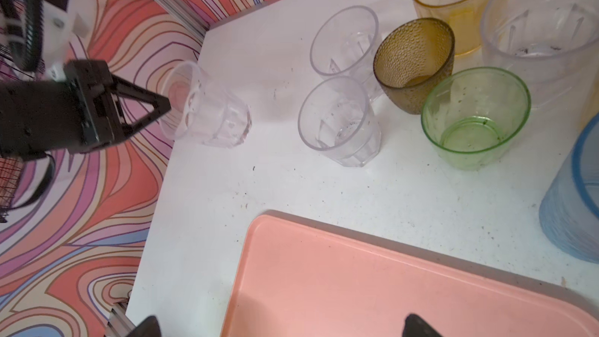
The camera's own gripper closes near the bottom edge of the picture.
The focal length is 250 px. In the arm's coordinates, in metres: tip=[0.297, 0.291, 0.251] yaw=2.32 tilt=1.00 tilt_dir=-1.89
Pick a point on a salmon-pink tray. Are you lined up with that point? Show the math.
Salmon-pink tray: at (326, 293)
Where the gripper would land, going straight down: (403, 301)
Offset right in the picture ≈ -0.090 m
Offset up in the picture ≈ 0.007 m
Picture right, in the arm's axes = (cos(yaw), sin(yaw)) = (cos(2.32), sin(2.32)) = (-0.681, 0.732)
Picture up, in the arm's axes = (-sin(yaw), cos(yaw)) = (-0.732, -0.681)
Move = offset right · picture right + offset up · picture up = -0.090 · (-0.681, 0.732) + 0.007 · (-0.732, -0.681) = (0.056, -0.071) m
Goal = tip + move = (0.297, 0.291) + (0.056, -0.071) = (0.353, 0.220) m
Length of the move = √(0.056² + (-0.071)²) = 0.090 m
Lined up (within 0.02 m)? 0.090 ≥ 0.02, so no
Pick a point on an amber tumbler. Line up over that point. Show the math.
Amber tumbler: at (414, 57)
Where the gripper would land, going straight down: (403, 301)
Offset right in the picture ≈ 0.061 m
Offset up in the picture ≈ 0.249 m
Picture right, in the arm's axes = (cos(yaw), sin(yaw)) = (cos(2.32), sin(2.32)) = (-0.681, 0.732)
Picture up, in the arm's axes = (-sin(yaw), cos(yaw)) = (-0.732, -0.681)
Move = offset right · picture right + offset up · picture up = 0.061 · (-0.681, 0.732) + 0.249 · (-0.732, -0.681) = (-0.224, -0.125) m
Goal = tip + move = (0.297, 0.291) + (-0.224, -0.125) = (0.073, 0.166) m
Length of the move = √((-0.224)² + (-0.125)²) = 0.257 m
Lined up before the move (within 0.02 m)? 0.257 ≥ 0.02, so no
